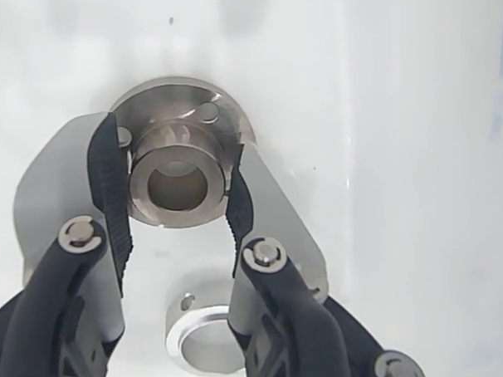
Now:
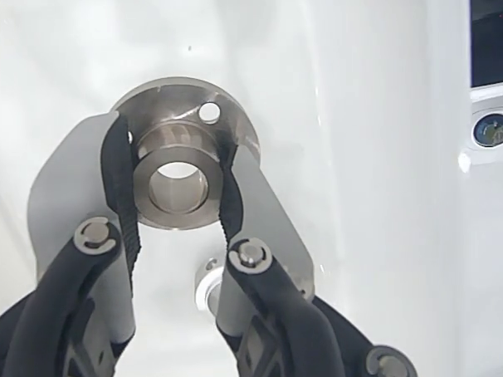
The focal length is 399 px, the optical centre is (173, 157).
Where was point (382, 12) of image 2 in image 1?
out of view
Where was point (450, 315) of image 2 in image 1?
[461, 356]
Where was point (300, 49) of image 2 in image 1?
[327, 31]
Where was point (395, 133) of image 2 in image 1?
[435, 149]
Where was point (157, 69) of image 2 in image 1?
[124, 49]
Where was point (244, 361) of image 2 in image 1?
on the gripper
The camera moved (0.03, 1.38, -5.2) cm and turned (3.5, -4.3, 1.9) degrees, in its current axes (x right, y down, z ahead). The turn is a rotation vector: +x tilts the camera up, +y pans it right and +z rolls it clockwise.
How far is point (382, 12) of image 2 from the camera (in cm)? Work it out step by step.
Match in image 1: out of view, so can't triangulate
Estimated depth ≈ 16.7 cm
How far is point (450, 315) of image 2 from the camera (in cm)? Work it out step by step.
Match in image 1: (461, 356)
Lens distortion: too large to triangulate
Estimated depth ≈ 23.0 cm
